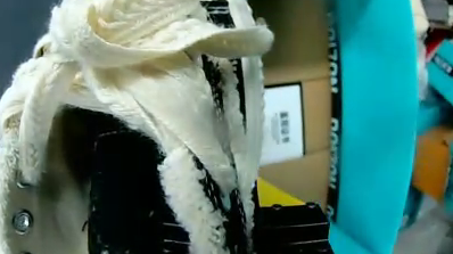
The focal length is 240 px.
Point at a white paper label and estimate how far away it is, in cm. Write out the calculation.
Position in the image: (282, 115)
Opposite edges: (282, 85), (282, 161)
Size in the image = 161 - 85 = 76 px
Actual size ≈ 11.1 cm
Depth = focal length × actual size / size in the image = 240 × 11.1 / 76 = 35.1 cm
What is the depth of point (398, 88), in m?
0.224
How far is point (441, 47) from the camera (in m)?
1.055
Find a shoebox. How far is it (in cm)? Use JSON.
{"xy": [353, 65], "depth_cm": 29.0}
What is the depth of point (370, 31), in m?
0.252
